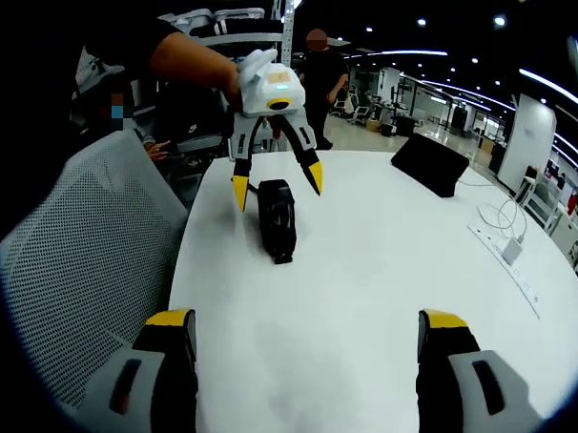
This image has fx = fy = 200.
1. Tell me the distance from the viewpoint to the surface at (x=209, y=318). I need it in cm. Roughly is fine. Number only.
20
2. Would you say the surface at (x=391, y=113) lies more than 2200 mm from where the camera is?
Yes.
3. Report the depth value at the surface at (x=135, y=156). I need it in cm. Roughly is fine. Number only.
25
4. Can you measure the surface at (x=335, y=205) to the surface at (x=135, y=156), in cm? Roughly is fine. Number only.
37
